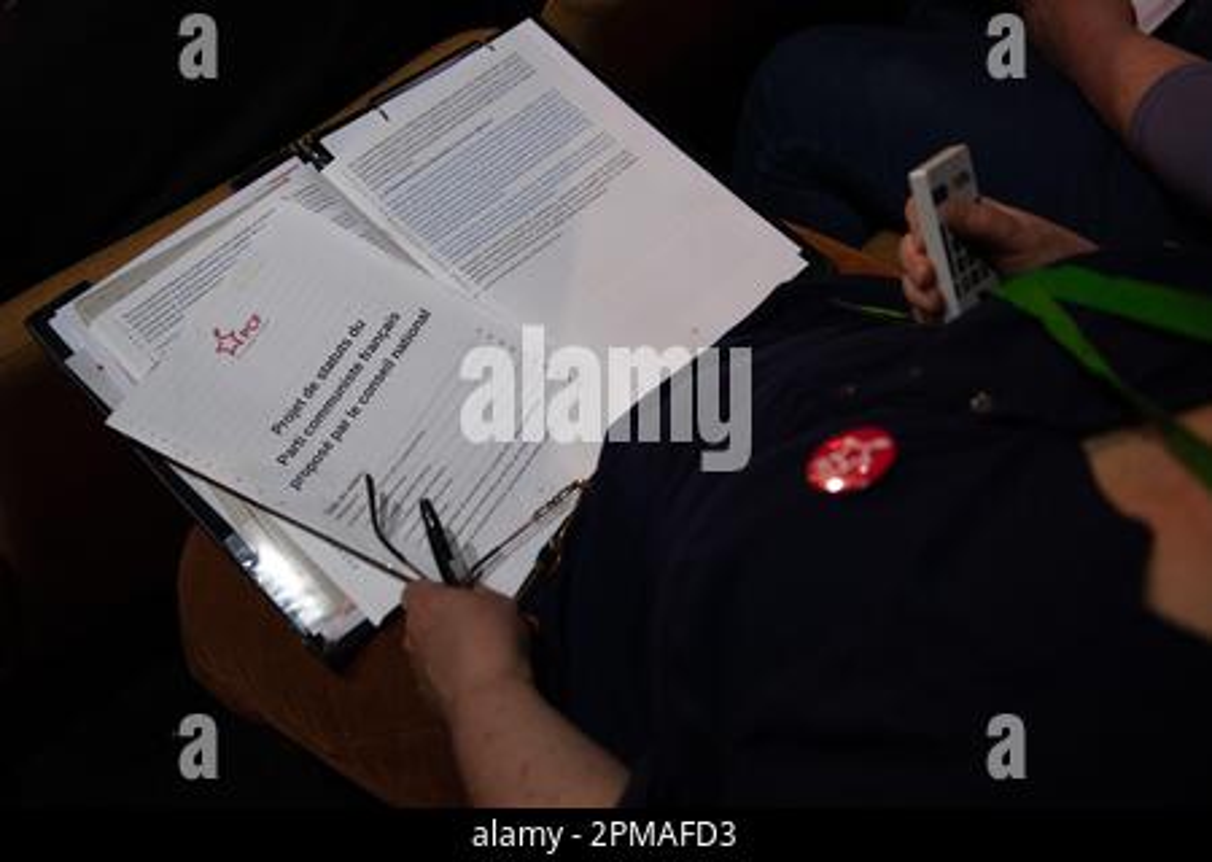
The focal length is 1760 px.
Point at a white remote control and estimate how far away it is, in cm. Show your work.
Pixel: (941, 238)
Edges: (938, 154), (965, 311)
Apparent size = sqrt((965 - 938)**2 + (311 - 154)**2) = 159 px
Physical size ~ 9.5 cm
Distance = focal length * physical size / apparent size = 1760 * 9.5 / 159 = 105.2 cm
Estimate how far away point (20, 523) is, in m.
1.204
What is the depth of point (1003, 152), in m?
1.229
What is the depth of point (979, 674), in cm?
88.4
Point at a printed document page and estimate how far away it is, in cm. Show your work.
Pixel: (343, 400)
Edges: (192, 319), (542, 502)
Apparent size = sqrt((542 - 192)**2 + (502 - 319)**2) = 395 px
Physical size ~ 24.4 cm
Distance = focal length * physical size / apparent size = 1760 * 24.4 / 395 = 108.7 cm
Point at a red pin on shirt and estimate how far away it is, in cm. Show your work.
Pixel: (852, 461)
Edges: (809, 480), (895, 443)
Apparent size = sqrt((895 - 809)**2 + (480 - 443)**2) = 94 px
Physical size ~ 5.1 cm
Distance = focal length * physical size / apparent size = 1760 * 5.1 / 94 = 95.5 cm
